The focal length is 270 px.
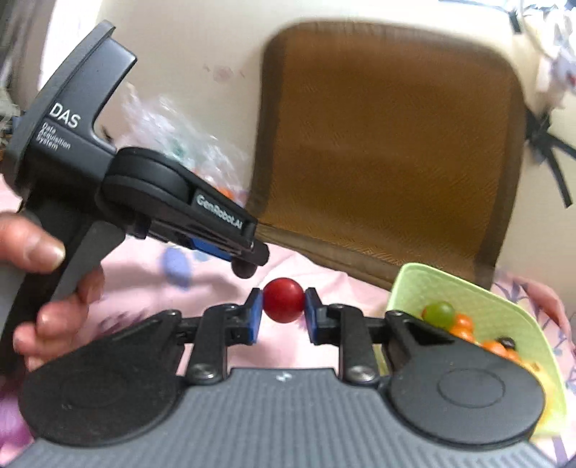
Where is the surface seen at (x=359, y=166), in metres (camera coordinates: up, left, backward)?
(0.085, -0.099, -0.334)

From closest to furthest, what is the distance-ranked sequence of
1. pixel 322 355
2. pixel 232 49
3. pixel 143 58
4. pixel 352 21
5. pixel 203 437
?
pixel 203 437
pixel 322 355
pixel 352 21
pixel 232 49
pixel 143 58

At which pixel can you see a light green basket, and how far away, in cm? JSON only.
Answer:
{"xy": [504, 317], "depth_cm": 19.4}

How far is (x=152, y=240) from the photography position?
0.27m

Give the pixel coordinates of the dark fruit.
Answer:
(244,269)

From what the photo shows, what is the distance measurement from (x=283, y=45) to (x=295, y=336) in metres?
0.37

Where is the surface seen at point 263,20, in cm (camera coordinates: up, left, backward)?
(33.3, 3.2, -32.5)

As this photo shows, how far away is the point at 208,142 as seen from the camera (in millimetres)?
404

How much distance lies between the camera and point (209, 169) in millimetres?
399

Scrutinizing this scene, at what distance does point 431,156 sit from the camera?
291 millimetres

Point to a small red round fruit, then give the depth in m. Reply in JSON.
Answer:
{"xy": [283, 300], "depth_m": 0.133}

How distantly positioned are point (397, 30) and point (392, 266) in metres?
0.31

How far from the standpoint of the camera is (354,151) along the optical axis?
331mm

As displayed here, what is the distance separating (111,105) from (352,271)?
0.67 metres

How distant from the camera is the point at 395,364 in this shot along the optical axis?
7.0 centimetres

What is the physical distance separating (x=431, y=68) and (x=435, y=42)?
4.1 cm

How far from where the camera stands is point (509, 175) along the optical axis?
0.25 m

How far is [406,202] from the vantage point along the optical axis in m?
0.32

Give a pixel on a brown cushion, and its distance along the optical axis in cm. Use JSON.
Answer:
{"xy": [389, 151], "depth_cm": 31.1}

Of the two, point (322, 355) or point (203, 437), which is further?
point (322, 355)
